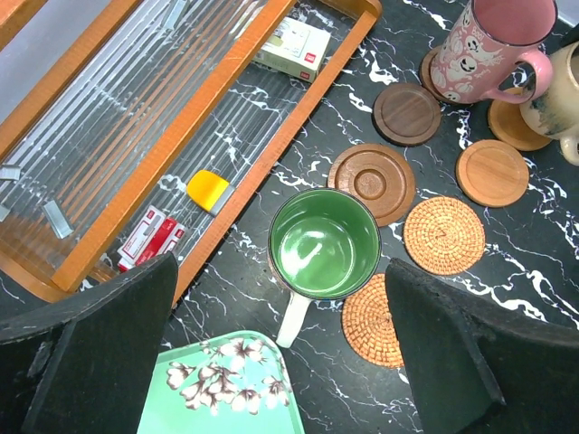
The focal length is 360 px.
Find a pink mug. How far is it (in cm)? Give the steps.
Position in the image: (459, 68)
Endpoints: (440, 51), (540, 51)
Size in the image = 540 - 440 = 100 px
Real size ≈ 10.5 cm
Distance from the camera = focal length × real size / size in the image = 360 × 10.5 / 100 = 37.8 cm
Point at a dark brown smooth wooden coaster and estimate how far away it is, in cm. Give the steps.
Position in the image: (371, 172)
Endpoints: (341, 153), (410, 205)
Size in the image = √((410 - 341)² + (205 - 153)²) = 86 px
Real size ≈ 10.7 cm
Distance from the camera = focal length × real size / size in the image = 360 × 10.7 / 86 = 44.8 cm
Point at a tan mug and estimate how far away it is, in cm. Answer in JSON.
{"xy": [552, 115], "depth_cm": 39.1}
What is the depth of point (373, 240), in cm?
32.6
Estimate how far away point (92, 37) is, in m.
0.321
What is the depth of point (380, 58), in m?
0.490
